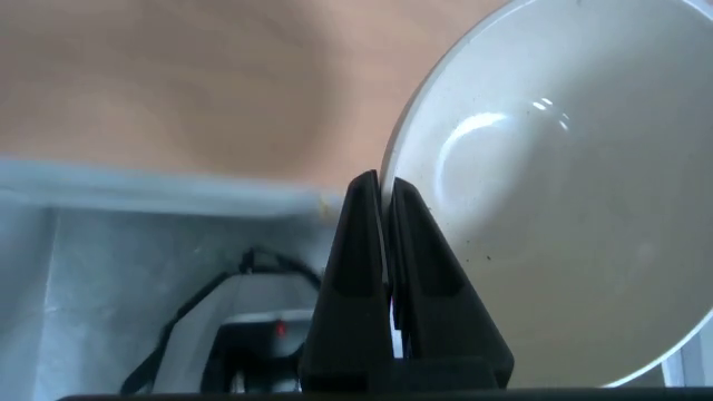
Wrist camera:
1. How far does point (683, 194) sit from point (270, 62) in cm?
~22.6 centimeters
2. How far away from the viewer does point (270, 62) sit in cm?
~23.6 centimeters
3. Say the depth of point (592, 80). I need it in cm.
~14.2 centimeters
